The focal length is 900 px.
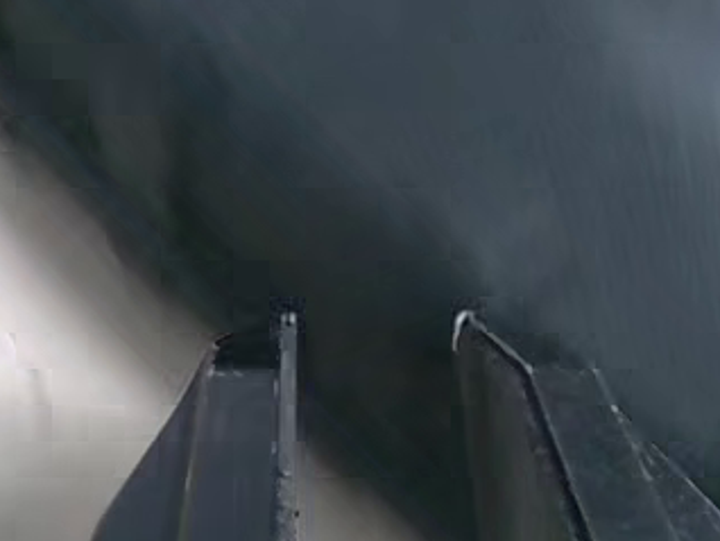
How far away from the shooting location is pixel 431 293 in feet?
0.336

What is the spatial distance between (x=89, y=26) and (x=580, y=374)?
0.079 metres

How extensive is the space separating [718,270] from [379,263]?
0.050 m

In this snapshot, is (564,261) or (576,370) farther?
(564,261)

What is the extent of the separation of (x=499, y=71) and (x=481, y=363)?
5.7 centimetres

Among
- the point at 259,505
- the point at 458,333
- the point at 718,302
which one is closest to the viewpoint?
the point at 259,505

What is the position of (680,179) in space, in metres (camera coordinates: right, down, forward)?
(0.046, -0.013, 0.131)

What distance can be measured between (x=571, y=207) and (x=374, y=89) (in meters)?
0.030

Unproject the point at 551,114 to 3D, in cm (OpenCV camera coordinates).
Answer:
(2.7, -2.2, 12.8)

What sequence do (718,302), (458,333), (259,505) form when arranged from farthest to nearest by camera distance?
(718,302) → (458,333) → (259,505)

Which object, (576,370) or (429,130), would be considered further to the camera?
(429,130)

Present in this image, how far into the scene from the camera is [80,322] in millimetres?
143

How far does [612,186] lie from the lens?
0.407 ft

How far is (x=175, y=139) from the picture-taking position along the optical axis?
4.56 inches

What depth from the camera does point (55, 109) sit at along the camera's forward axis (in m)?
0.129

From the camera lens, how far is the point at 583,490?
0.219 feet

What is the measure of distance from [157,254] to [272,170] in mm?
31

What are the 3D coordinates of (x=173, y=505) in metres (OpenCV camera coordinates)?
(-0.014, 0.017, 0.065)

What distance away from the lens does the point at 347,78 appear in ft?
0.385

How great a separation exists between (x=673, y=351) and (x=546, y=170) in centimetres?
2.9

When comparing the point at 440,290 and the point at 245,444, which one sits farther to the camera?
the point at 440,290

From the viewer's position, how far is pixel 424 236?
10.6 centimetres

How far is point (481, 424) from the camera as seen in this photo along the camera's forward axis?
0.087 metres
